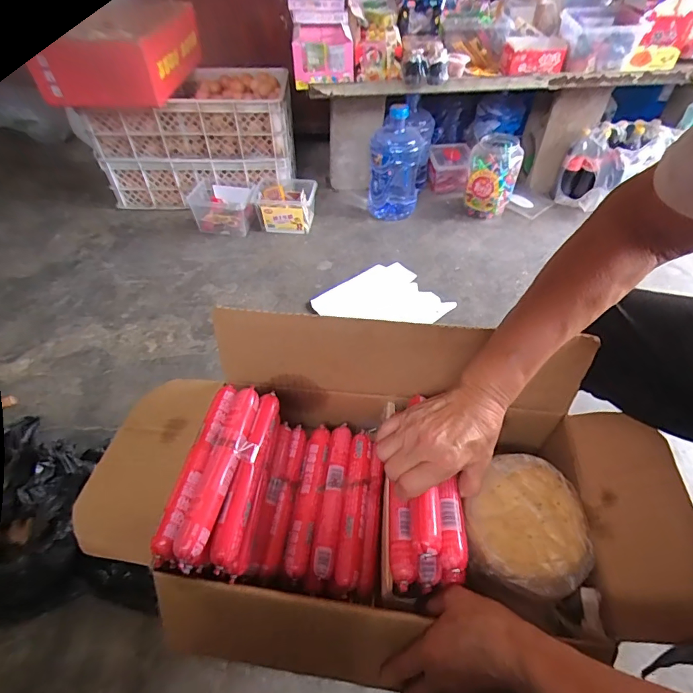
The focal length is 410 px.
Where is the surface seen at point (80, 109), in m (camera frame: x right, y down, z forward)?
(-0.716, -0.638, 1.107)

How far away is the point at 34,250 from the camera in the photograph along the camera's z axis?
3.365 ft

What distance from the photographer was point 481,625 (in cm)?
32.3

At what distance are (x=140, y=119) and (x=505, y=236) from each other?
1.135 metres

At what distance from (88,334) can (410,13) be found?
1159 millimetres

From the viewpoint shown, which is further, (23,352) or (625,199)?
(23,352)

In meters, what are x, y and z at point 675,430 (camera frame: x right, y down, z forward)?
(0.325, 0.083, 0.407)

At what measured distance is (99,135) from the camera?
3.832 feet

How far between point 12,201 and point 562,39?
4.975ft

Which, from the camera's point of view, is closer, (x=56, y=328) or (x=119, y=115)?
(x=56, y=328)

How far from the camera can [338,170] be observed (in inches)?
56.45

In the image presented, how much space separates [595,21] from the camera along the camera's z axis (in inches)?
42.12

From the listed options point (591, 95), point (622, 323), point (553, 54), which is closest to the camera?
point (622, 323)

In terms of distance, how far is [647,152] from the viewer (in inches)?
47.47

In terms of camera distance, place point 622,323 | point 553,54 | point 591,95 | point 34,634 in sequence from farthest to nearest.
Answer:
point 591,95 → point 553,54 → point 34,634 → point 622,323

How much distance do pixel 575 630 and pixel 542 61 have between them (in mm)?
1263

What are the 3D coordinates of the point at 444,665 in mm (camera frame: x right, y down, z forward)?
(79, 257, 331)

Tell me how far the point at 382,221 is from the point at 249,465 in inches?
45.03

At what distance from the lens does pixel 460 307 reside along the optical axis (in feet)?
3.556

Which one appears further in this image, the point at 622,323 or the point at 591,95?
the point at 591,95

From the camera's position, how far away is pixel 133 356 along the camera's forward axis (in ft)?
3.065

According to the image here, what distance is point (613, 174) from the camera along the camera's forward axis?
4.045 feet

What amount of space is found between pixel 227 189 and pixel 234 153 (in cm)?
10.7
